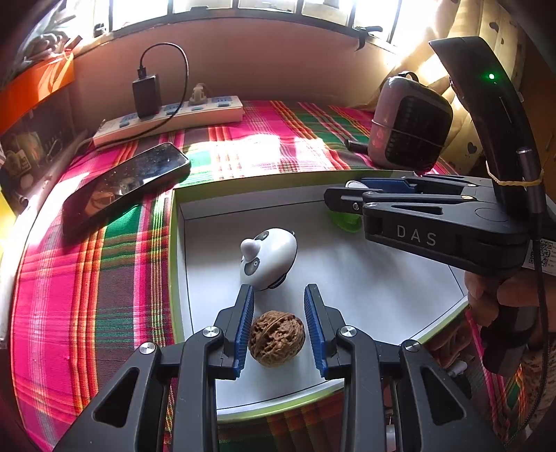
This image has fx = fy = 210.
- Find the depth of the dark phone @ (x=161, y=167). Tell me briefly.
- It's 7.5 inches away.
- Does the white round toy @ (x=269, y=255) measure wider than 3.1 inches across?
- nope
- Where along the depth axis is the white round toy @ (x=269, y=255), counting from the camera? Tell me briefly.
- I'd estimate 4.9 inches.
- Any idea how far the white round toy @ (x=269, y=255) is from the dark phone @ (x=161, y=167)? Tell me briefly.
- 6.2 inches
